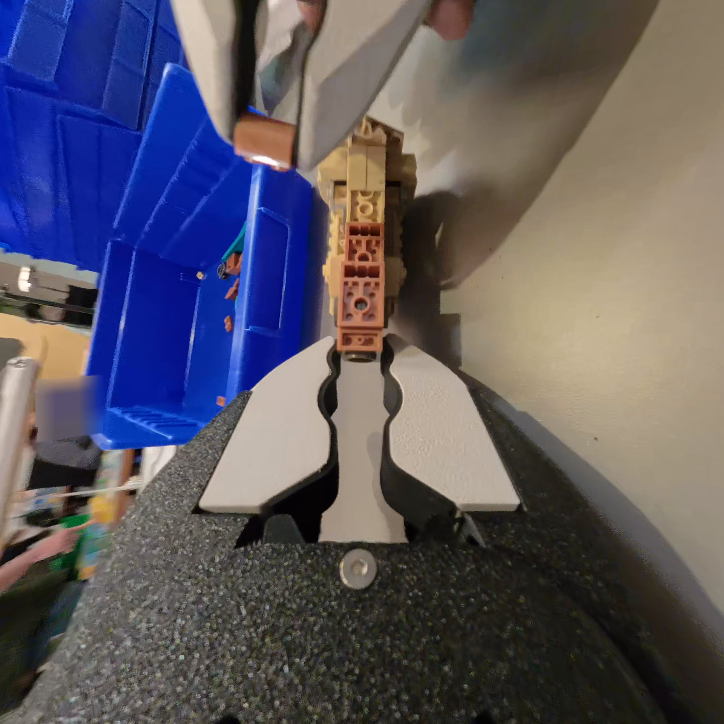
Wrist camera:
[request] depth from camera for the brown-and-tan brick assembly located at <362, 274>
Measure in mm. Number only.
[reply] 117
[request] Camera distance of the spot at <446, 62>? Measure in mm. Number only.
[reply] 160
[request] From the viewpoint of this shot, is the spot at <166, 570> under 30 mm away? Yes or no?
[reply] no
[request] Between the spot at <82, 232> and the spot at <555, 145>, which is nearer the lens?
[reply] spot at <555, 145>
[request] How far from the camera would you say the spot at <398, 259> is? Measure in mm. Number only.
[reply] 125
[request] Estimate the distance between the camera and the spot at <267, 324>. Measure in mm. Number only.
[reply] 187
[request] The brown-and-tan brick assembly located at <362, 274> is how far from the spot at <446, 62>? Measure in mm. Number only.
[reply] 139
